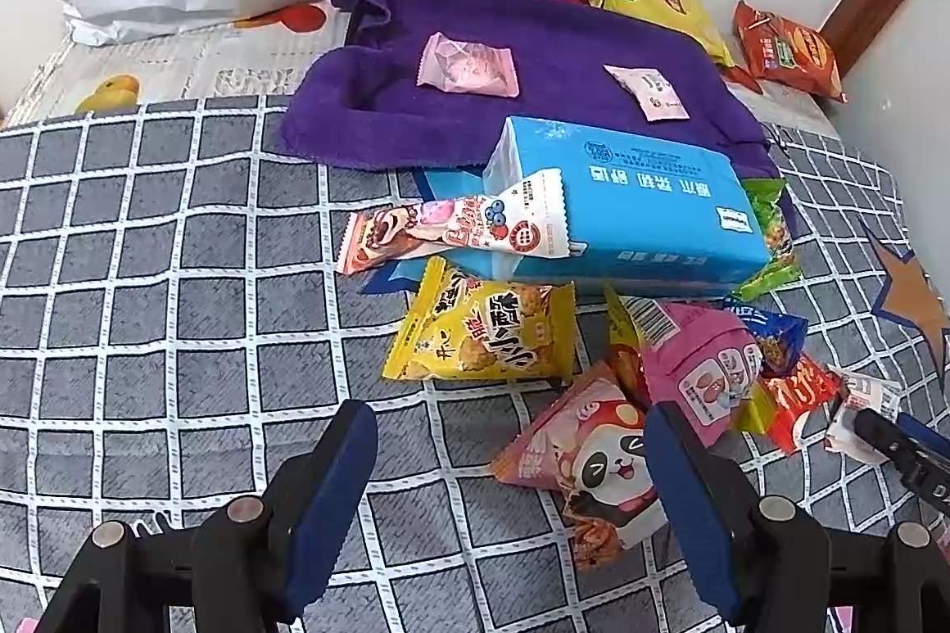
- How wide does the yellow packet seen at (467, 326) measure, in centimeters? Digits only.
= 4.5
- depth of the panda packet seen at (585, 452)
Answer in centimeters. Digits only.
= 18.9
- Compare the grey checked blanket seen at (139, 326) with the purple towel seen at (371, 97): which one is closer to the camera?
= grey checked blanket
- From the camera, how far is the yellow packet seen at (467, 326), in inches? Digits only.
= 8.5
